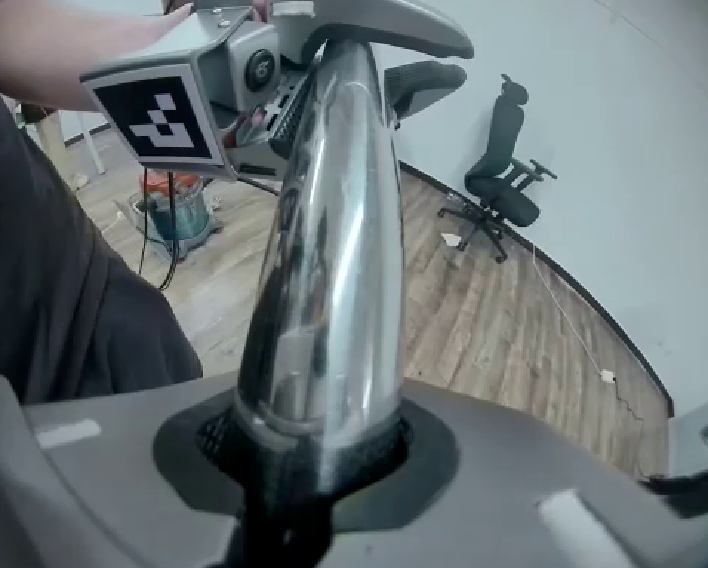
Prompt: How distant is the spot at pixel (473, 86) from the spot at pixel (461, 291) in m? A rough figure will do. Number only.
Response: 1.6

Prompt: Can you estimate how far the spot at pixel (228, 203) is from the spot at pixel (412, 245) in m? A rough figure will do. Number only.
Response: 1.3

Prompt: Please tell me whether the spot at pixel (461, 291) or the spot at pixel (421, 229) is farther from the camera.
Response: spot at pixel (421, 229)

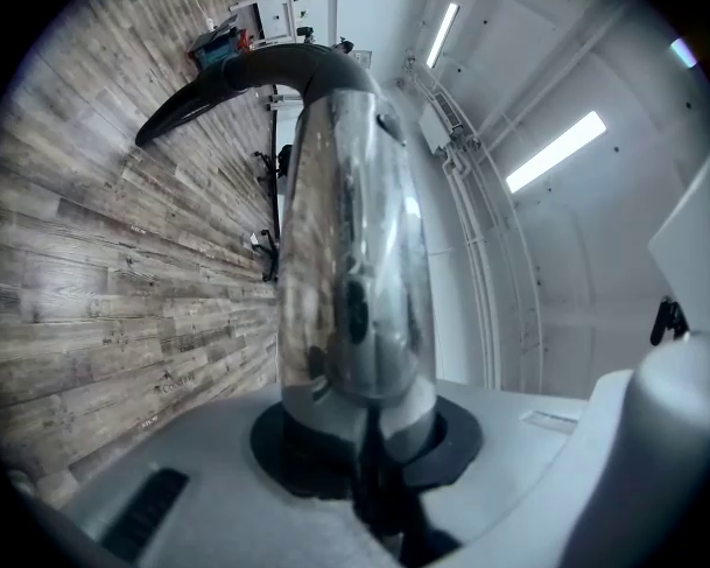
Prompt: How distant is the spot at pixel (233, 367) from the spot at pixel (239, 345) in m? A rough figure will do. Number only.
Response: 0.2

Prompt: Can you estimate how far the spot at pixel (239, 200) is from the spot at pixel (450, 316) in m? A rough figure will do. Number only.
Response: 3.1

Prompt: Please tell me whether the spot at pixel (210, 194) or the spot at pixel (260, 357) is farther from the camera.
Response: spot at pixel (260, 357)

